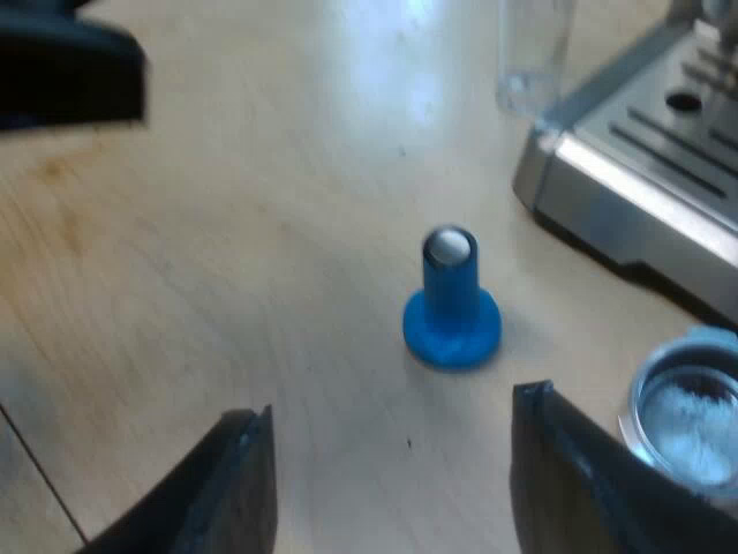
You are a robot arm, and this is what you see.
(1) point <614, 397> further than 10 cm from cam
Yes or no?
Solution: Yes.
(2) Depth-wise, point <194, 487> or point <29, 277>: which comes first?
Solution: Point <194, 487>.
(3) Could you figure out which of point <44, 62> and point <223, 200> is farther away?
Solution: Point <223, 200>.
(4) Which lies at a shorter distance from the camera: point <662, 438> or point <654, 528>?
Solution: Point <654, 528>.
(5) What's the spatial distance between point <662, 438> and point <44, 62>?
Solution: Roughly 25.0 cm.
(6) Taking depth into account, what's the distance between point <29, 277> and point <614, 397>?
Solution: Roughly 32.7 cm.
